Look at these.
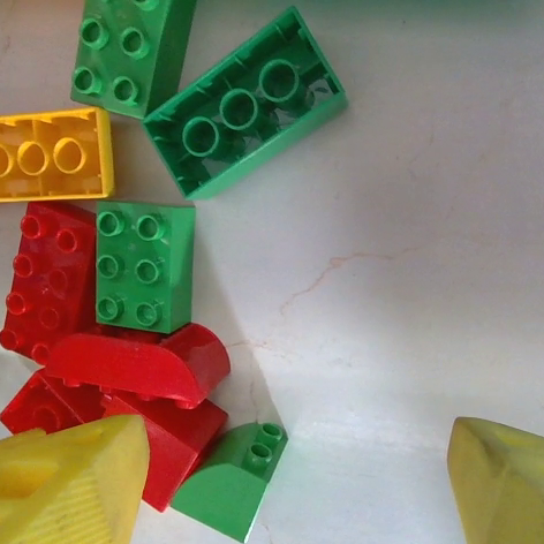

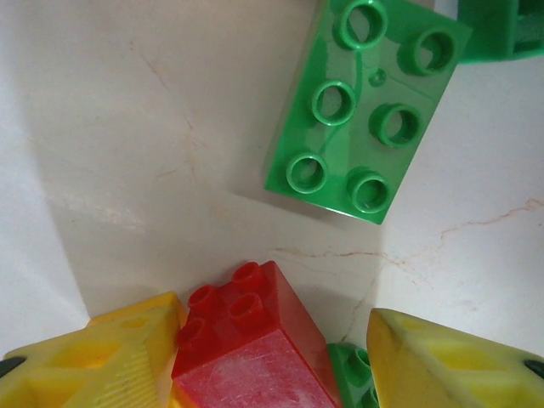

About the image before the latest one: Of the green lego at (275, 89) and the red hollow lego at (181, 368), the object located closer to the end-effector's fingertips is the red hollow lego.
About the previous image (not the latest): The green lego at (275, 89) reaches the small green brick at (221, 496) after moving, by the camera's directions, 20mm to the left, 140mm down and 14mm forward.
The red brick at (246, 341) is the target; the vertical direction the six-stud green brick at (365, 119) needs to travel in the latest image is down.
